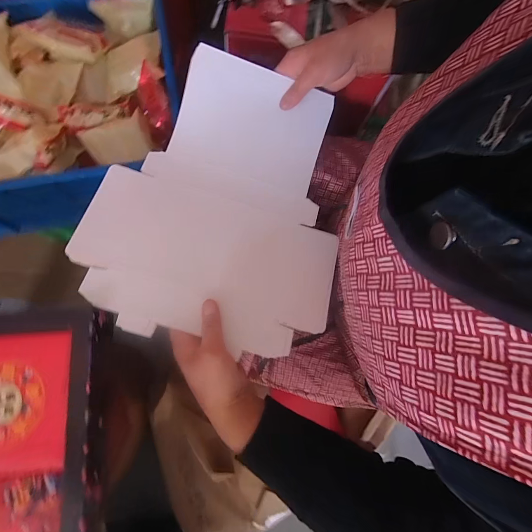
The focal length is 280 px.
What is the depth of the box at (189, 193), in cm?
35.0
